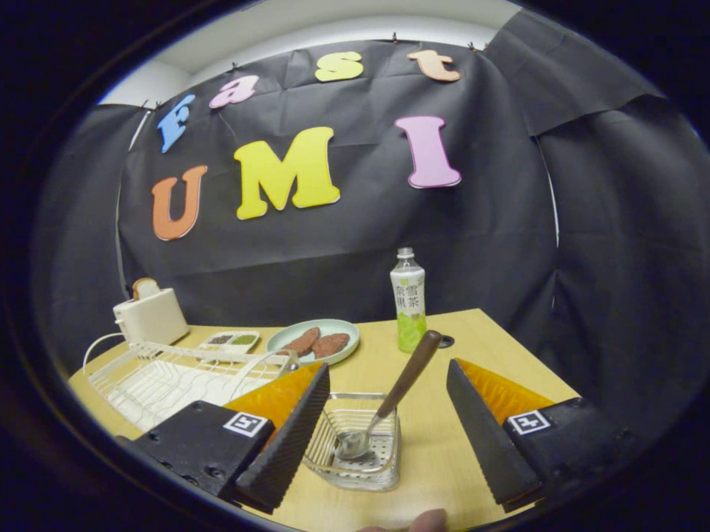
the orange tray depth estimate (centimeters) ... No orange tray visible.
drink bottle pixel ... 408,300
small divided tray visible ... Yes.
pale green plate position in the image ... 316,339
